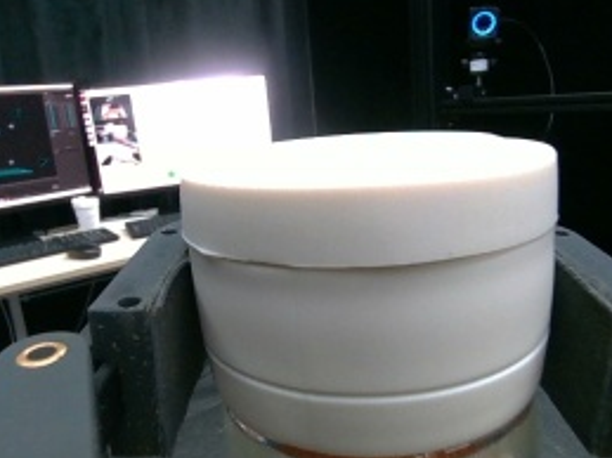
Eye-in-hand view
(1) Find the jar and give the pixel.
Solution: (374, 331)
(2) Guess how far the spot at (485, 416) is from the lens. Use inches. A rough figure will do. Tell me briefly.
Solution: Measured from the camera, the spot at (485, 416) is 3 inches away.
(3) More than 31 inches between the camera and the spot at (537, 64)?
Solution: yes
